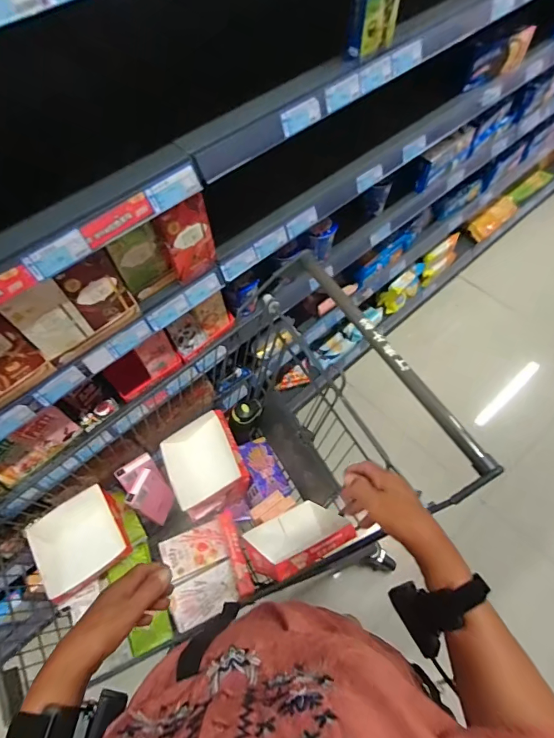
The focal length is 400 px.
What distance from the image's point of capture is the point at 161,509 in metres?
0.98

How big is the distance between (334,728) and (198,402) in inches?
34.68

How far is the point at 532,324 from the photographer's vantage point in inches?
84.57

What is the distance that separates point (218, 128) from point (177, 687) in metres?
0.69

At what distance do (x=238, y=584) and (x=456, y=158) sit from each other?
126.9 cm

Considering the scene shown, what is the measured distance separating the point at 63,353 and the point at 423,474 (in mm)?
1289

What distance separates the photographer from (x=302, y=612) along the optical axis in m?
0.47

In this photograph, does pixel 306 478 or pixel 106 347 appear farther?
pixel 306 478

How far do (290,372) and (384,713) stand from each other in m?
1.16

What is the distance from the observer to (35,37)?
2.240 feet

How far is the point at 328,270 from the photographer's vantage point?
107.5cm

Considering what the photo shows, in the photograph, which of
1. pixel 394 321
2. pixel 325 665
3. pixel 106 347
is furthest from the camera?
pixel 394 321

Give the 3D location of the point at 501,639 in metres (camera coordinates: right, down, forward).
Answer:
(0.211, 0.253, 0.378)

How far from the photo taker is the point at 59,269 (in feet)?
1.83

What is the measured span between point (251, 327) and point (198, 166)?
342 millimetres

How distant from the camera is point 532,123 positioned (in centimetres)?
137.7

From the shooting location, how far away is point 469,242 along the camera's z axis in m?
1.71

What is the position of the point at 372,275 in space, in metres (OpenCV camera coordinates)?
(0.307, -0.302, 1.302)

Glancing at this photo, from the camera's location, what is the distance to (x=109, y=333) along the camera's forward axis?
0.71 meters

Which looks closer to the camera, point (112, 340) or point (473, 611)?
point (473, 611)

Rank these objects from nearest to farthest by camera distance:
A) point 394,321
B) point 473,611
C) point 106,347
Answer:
point 473,611 → point 106,347 → point 394,321

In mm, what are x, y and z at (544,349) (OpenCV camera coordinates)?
(1398, -103, 2116)

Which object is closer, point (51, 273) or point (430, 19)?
point (51, 273)
